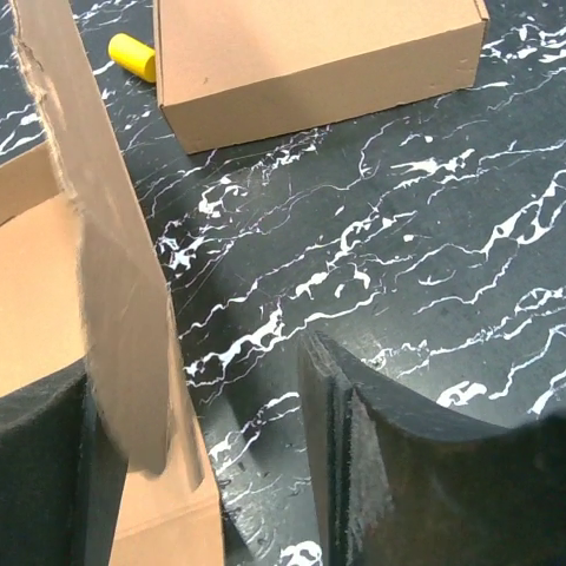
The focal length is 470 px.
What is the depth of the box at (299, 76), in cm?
39.1
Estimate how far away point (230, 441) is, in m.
0.350
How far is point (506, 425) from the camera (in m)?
0.307
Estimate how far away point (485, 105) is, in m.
0.380
